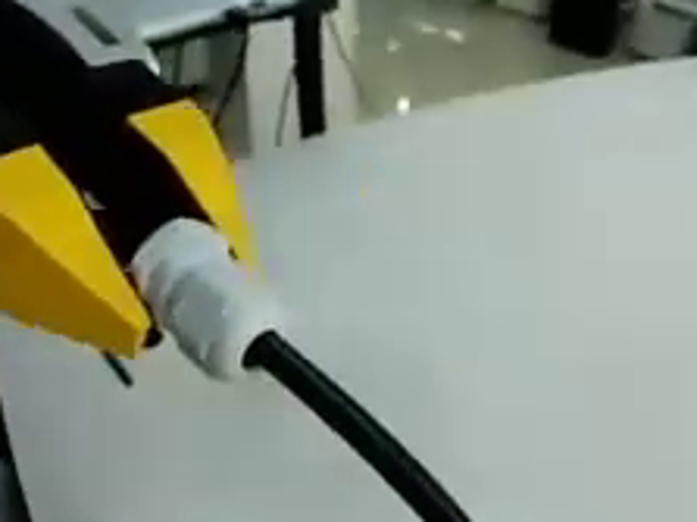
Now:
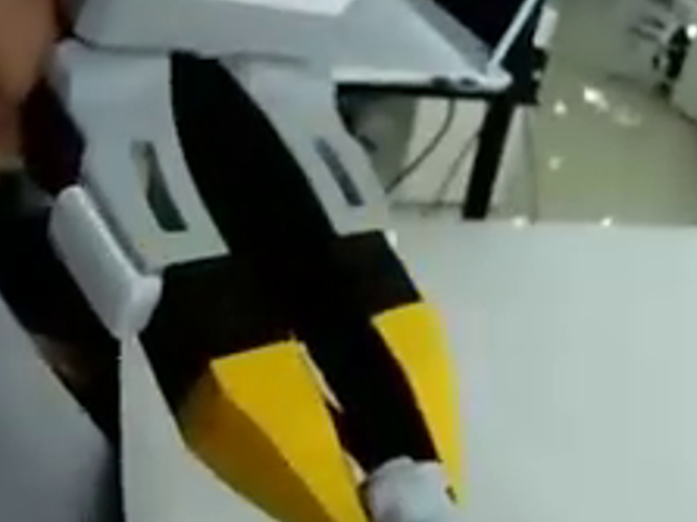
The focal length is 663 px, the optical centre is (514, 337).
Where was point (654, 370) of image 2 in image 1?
[521, 213]
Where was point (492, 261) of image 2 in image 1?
[333, 166]
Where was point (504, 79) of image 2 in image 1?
out of view
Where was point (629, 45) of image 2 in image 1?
out of view
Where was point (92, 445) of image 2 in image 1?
out of view
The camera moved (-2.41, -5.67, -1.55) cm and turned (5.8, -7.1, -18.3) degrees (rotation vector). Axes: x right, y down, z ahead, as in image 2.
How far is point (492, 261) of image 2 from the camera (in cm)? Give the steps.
In image 1: (333, 166)
Lens distortion: too large to triangulate
Depth ≈ 60.2 cm
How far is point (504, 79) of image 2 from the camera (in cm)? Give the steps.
In image 1: out of view, so can't triangulate
Depth ≈ 56.0 cm
